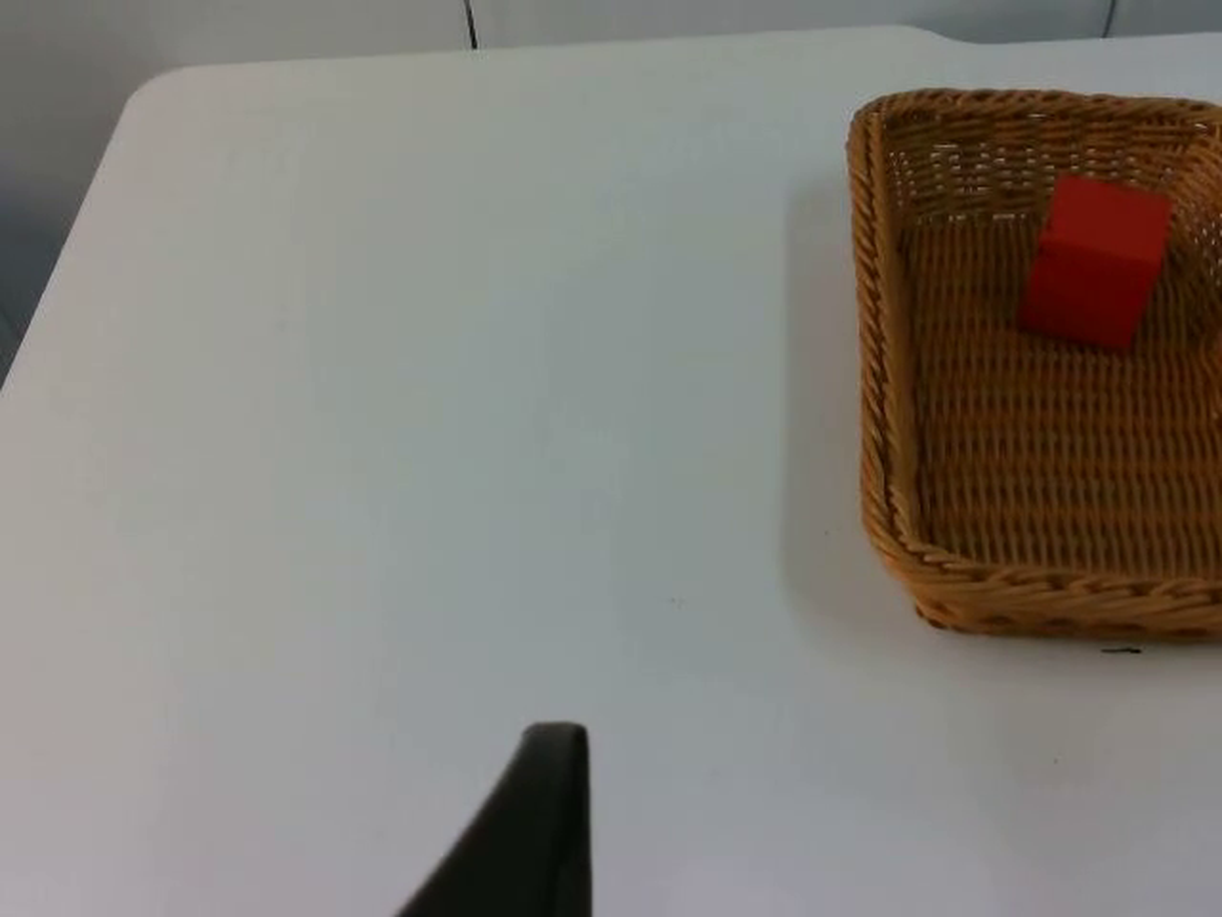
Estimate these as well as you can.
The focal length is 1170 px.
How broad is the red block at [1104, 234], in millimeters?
46
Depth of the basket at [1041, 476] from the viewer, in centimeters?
48.2
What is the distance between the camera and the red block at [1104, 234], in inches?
19.2
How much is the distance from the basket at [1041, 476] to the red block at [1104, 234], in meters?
0.105
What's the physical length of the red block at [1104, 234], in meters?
0.067
